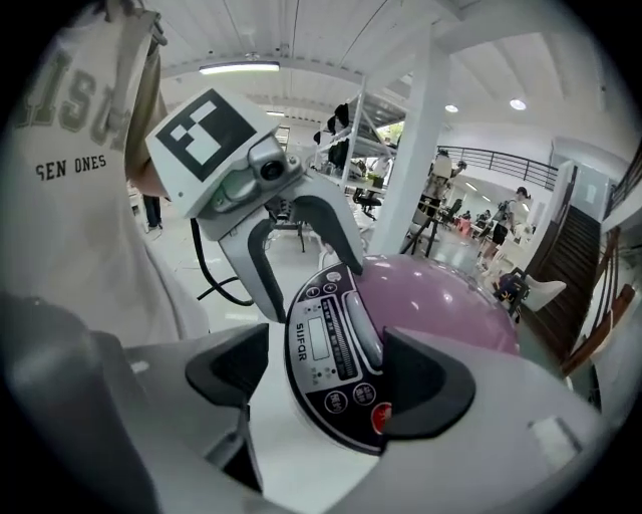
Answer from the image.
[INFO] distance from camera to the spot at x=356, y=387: 9 cm
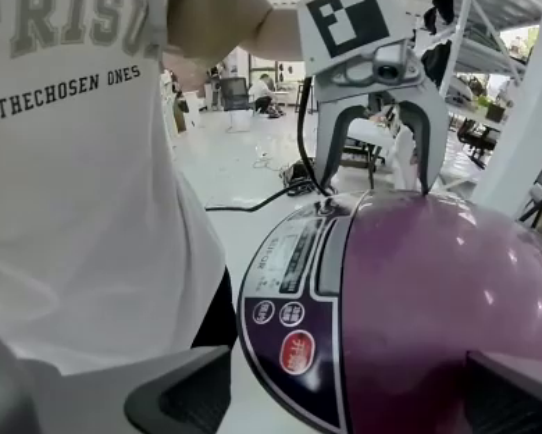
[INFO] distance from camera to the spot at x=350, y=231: 15 cm
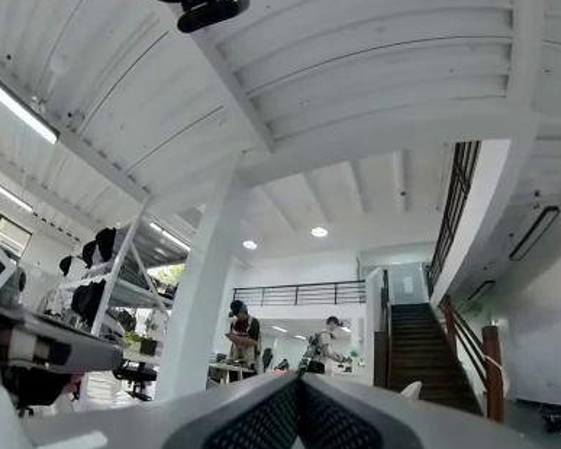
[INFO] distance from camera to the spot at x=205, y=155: 219 cm
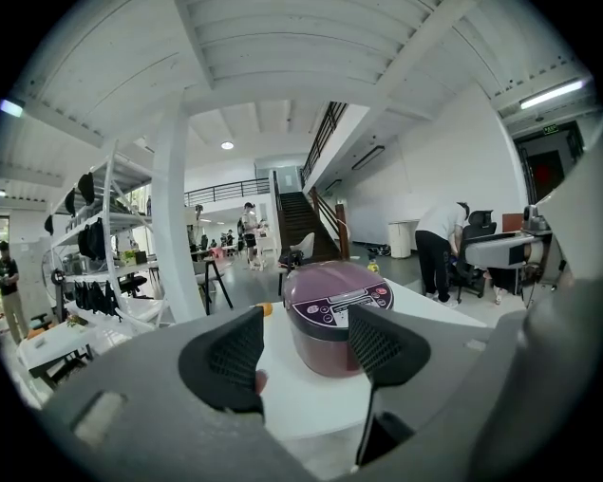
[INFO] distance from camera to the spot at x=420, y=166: 198 cm
